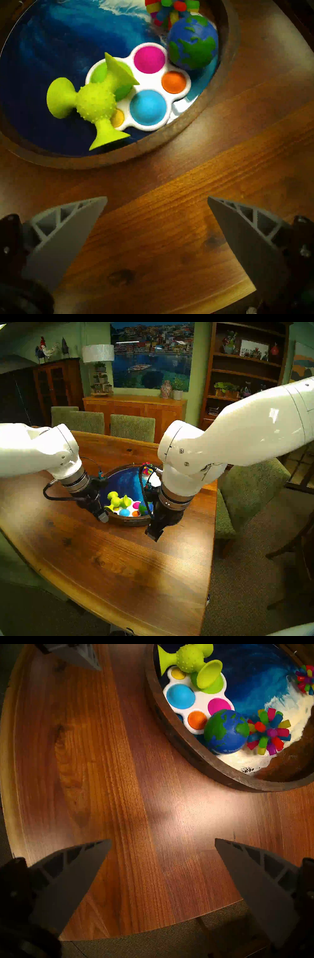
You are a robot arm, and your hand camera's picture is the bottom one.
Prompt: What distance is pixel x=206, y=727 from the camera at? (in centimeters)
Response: 21.1

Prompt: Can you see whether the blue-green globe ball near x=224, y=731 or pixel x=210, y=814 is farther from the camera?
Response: pixel x=210, y=814

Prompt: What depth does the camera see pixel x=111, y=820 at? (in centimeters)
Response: 25.3

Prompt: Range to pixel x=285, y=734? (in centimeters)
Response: 18.5

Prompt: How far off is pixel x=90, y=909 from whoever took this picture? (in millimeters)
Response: 250

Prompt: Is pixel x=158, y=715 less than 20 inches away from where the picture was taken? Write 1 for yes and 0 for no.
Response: 1

